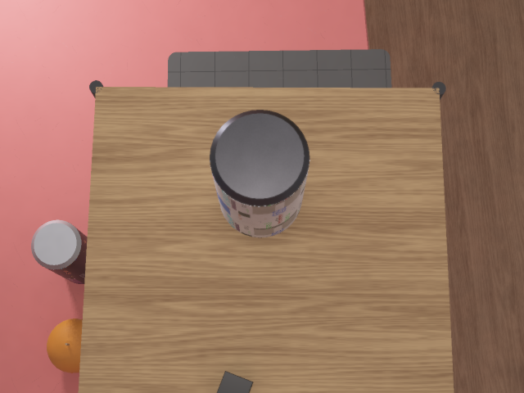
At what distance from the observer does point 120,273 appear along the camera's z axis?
62.2cm

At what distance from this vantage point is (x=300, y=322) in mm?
613

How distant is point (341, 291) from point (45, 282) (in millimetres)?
469

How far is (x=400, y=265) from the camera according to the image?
62.2cm

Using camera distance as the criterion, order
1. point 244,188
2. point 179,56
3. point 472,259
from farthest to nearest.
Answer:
point 472,259
point 179,56
point 244,188

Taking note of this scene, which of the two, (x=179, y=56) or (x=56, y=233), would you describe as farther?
(x=179, y=56)

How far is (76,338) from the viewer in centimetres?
88.5

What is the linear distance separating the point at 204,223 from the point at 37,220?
413mm

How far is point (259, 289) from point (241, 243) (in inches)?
1.54

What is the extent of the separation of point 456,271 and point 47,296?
108.7 cm

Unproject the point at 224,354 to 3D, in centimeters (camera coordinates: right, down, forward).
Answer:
(-2.9, 12.2, 60.7)

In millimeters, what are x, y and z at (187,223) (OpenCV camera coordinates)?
(-59, 21, 631)

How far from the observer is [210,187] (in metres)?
0.638

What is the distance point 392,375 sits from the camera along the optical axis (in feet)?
1.978

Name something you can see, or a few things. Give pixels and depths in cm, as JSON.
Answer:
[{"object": "can", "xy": [259, 171], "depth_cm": 51.4}]

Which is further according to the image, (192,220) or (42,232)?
(42,232)

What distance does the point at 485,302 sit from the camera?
1.769 meters

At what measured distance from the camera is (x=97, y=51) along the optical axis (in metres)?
1.025
